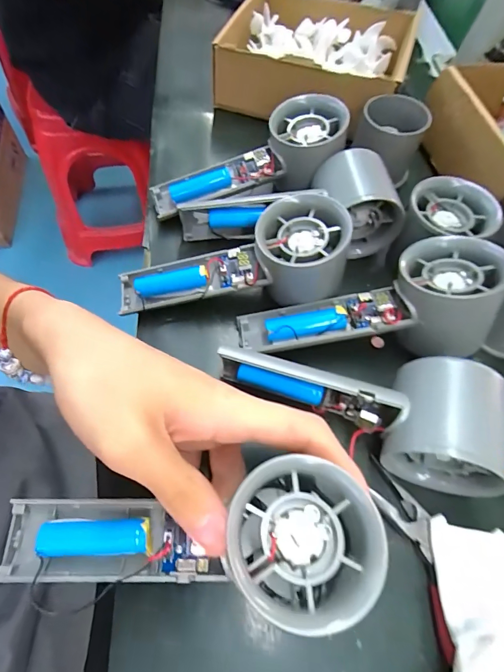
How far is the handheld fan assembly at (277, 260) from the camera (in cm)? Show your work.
Endpoints: (121, 275), (351, 242)
Actual span ≈ 15.9 cm
Span in the image = √((351 − 121)² + (275 − 242)²) = 232 px
Focal length ≈ 380 px
Depth = focal length × actual span ÷ span in the image = 380 × 15.9 ÷ 232 = 26.0 cm
